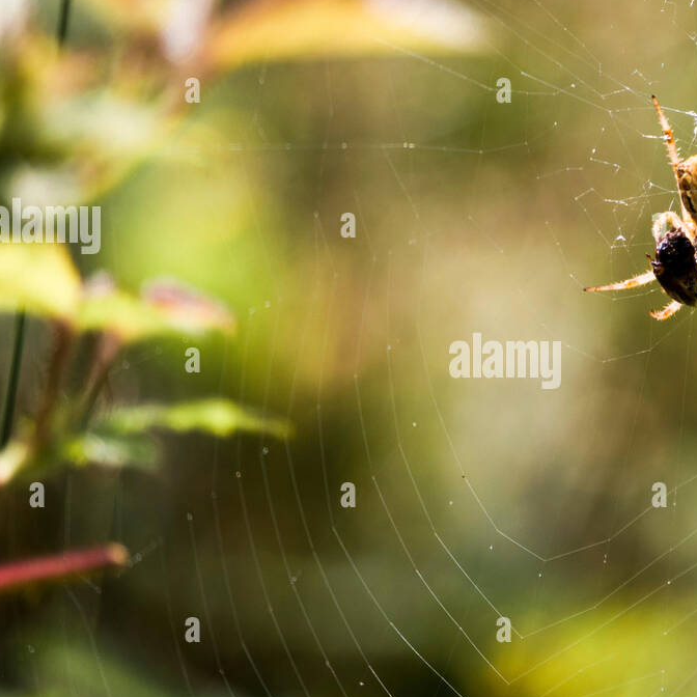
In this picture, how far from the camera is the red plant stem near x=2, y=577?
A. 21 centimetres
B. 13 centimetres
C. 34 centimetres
B.
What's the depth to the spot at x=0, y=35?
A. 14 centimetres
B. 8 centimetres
A.
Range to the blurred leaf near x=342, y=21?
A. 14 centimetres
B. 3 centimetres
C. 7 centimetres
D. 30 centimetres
A.
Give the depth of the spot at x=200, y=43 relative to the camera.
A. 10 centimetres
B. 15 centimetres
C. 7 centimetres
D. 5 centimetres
B.
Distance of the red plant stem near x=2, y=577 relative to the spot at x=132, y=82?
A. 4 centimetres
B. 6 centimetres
B.
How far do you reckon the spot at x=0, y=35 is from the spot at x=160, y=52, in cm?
2 centimetres.
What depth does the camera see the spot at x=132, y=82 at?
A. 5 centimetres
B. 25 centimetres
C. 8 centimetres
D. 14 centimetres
D.
